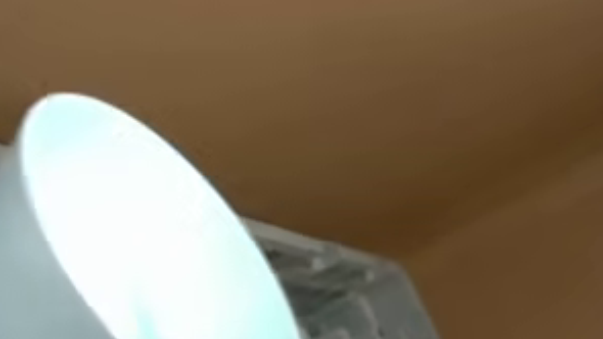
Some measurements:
Find the real distance, not the image one, between pixel (516, 60) and pixel (411, 221). Answer in mm. Tell me briefly. -> 205 mm or so.
Give me the range from the camera to pixel (516, 60). Answer in mm. Answer in a sentence. -> It's about 407 mm away.
Who is nearer to the camera, pixel (411, 221) or pixel (522, 107)? Answer in a sentence. -> Pixel (522, 107) is closest.
What's the spatial distance between pixel (330, 78) and pixel (387, 197)? Answer in mm. Tell me briefly. -> approx 180 mm
Check whether pixel (489, 213) lies at a greater depth than pixel (387, 197). -> Yes
Pixel (315, 252) to pixel (489, 213), how far? Answer in mm. Tell me briefly. -> Roughly 260 mm in a straight line.
Pixel (330, 78) or pixel (315, 252), farther from camera? Answer in a sentence. -> Pixel (315, 252) is the more distant one.
